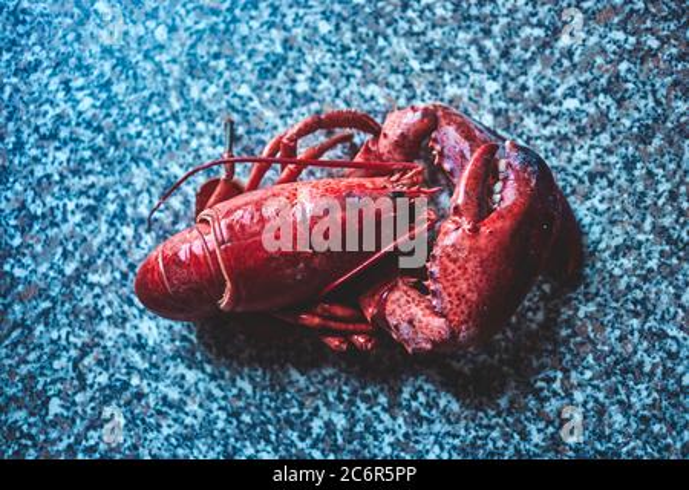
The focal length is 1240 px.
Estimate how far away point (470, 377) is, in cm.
69.5
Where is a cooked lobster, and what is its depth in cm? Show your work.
Position in the image: (389, 297)
Opposite edges: (144, 261), (573, 218)
Apparent span = √((573 − 144)² + (261 − 218)²) = 431 px
Real span ≈ 23.0 cm
Depth = focal length × real span ÷ apparent span = 1240 × 23.0 ÷ 431 = 66.2 cm
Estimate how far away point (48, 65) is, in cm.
72.6
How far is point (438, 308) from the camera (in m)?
0.643
